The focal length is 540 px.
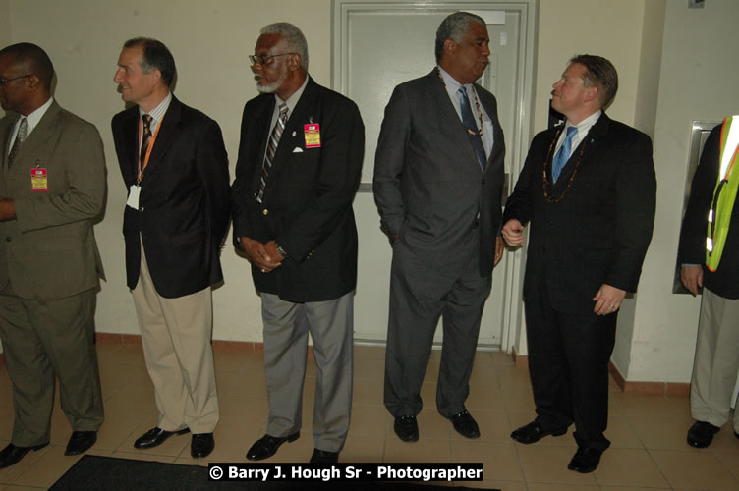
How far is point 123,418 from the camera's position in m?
2.93

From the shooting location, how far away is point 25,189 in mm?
2445

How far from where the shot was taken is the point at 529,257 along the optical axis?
263 cm

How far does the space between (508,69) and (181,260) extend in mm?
2389

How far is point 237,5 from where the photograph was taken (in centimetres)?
348

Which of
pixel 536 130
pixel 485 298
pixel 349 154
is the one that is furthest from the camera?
pixel 536 130

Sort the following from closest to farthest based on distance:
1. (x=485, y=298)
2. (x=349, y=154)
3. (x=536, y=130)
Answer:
1. (x=349, y=154)
2. (x=485, y=298)
3. (x=536, y=130)

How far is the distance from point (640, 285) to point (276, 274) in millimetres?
2169

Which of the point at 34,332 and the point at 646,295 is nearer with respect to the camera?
the point at 34,332

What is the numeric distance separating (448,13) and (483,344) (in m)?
2.28

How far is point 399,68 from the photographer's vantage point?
3.56 m

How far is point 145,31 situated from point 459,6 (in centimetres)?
204

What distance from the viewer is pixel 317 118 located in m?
2.33

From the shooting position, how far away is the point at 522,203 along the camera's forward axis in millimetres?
2732

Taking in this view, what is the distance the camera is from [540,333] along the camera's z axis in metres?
2.64

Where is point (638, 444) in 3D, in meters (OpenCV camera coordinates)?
(1.37, 1.02, 2.76)

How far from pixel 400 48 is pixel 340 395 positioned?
2259mm

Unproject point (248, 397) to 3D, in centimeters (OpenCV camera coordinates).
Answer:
(-72, 90, 321)

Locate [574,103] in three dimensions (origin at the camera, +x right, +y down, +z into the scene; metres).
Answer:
(0.91, -0.63, 2.40)

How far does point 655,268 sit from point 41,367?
11.0ft

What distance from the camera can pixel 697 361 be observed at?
2.85 metres

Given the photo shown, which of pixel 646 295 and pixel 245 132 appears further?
pixel 646 295

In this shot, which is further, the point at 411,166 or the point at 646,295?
the point at 646,295
